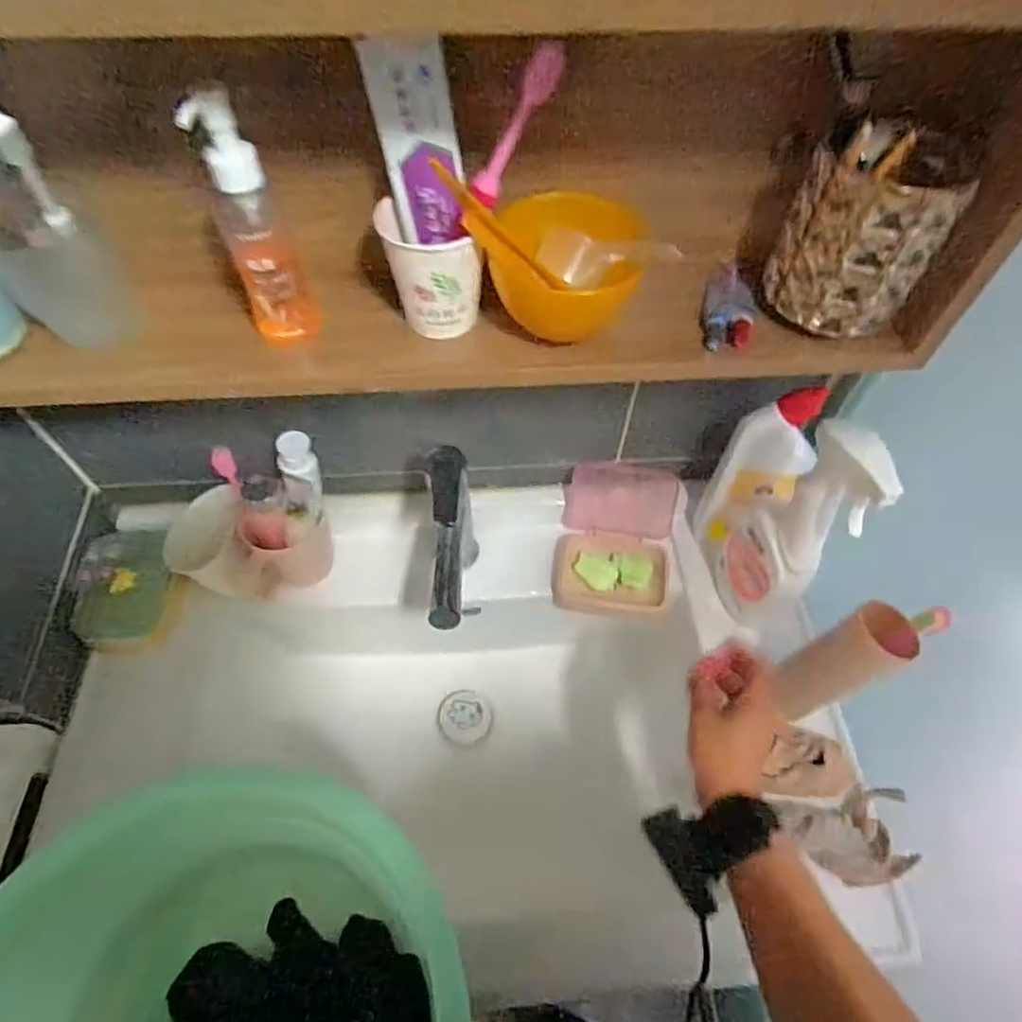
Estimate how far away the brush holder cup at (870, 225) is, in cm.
40.6
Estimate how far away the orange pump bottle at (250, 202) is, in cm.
38.4
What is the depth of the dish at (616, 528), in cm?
71.2
